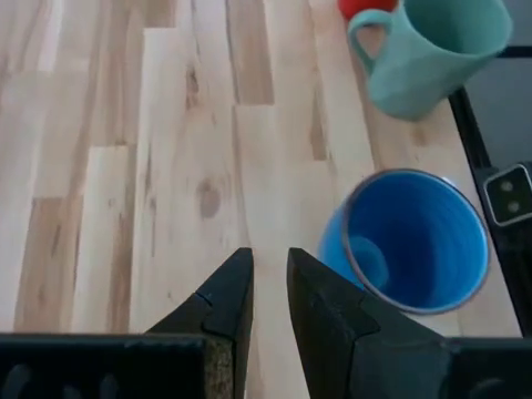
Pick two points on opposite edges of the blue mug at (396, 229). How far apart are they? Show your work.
Real size ≈ 8.9 cm
Edge pixels: (345, 201), (485, 278)
Size in the image = √((485 − 345)² + (278 − 201)²) = 160 px
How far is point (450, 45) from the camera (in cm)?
32.4
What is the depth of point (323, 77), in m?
0.373
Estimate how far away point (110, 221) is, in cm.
30.5
